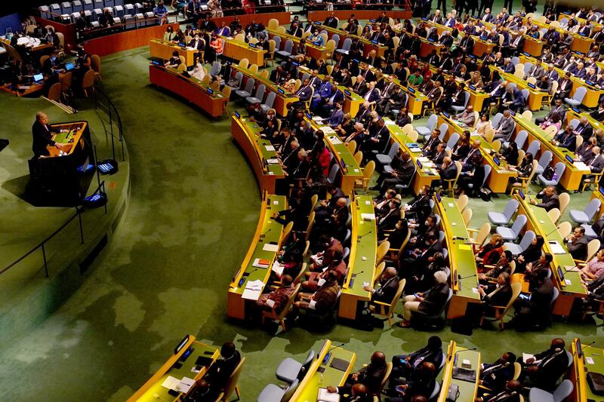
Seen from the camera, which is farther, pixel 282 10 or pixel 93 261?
pixel 282 10

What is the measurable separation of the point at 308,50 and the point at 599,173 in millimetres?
12063

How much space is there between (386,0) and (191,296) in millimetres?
23777

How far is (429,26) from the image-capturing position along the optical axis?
84.9ft

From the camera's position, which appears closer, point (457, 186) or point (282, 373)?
point (282, 373)

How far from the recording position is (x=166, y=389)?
7758mm

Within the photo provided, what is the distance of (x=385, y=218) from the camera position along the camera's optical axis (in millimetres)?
12250

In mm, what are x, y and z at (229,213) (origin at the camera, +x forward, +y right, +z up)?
(13234, -1643, -275)

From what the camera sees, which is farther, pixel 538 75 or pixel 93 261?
pixel 538 75

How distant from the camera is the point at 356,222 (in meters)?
11.9

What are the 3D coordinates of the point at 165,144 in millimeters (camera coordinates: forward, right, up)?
(16031, -3762, 1563)

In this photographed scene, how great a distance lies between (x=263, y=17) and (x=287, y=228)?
56.8 feet

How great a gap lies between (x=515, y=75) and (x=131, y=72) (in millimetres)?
13713

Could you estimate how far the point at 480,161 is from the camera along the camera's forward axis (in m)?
14.1

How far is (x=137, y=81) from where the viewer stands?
66.1ft

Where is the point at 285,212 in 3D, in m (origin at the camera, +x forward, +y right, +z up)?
(12.05, -0.34, -0.23)

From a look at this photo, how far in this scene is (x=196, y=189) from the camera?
14.0 metres

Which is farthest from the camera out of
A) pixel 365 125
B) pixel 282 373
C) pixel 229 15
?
pixel 229 15

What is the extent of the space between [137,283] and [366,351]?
14.5 feet

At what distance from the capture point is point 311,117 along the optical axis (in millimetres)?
16828

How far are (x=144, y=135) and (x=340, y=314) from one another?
8946 millimetres

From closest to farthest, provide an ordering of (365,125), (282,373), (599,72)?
(282,373), (365,125), (599,72)

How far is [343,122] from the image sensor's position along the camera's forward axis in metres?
16.3
